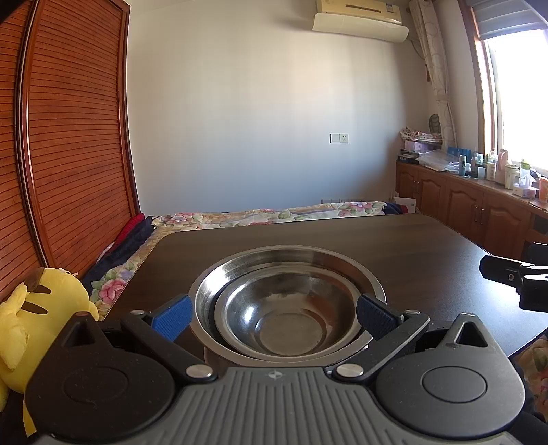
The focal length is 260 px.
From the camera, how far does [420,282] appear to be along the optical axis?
0.315m

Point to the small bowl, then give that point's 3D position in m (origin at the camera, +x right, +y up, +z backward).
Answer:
[291,318], at (0.014, -0.076, -0.237)

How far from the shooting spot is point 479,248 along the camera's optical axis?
1.269 ft

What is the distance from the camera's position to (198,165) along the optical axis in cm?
199.4

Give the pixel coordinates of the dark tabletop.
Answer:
(411, 246)

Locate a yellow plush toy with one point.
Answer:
(30, 321)

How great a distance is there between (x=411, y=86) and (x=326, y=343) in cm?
248.6

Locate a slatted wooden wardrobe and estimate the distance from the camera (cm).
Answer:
(68,137), 63.3 cm

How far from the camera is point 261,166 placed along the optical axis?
6.700 ft

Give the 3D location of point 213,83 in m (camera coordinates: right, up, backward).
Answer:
(-0.507, 1.255, -1.747)

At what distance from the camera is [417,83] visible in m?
1.773

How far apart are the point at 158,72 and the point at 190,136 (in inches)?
26.83

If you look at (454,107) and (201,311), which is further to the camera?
(454,107)

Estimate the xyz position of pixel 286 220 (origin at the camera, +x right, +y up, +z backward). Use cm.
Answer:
(5.5, 9.3, -133.8)

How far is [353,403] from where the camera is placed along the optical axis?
0.158 ft

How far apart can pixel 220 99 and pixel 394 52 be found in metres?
1.626

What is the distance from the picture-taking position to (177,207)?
2.118m

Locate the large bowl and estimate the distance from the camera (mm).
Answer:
(286,260), 266 mm

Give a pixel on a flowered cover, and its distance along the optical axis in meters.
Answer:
(274, 214), 1.422 meters

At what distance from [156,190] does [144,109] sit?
2.446 feet

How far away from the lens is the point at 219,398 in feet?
0.164

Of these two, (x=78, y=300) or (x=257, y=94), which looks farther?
(x=257, y=94)

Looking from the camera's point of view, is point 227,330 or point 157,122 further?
point 157,122
